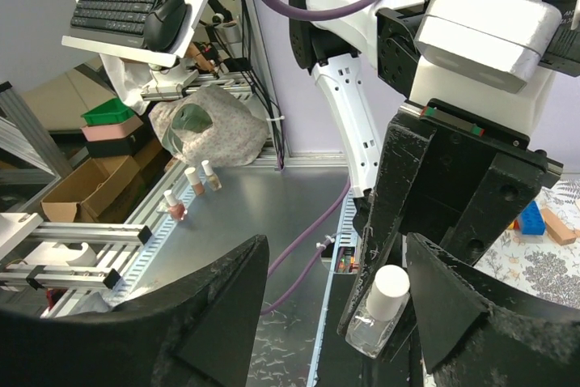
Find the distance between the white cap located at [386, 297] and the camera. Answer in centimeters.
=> 15.1 centimeters
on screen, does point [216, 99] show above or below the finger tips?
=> above
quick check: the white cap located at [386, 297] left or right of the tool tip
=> right
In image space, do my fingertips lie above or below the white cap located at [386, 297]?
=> above
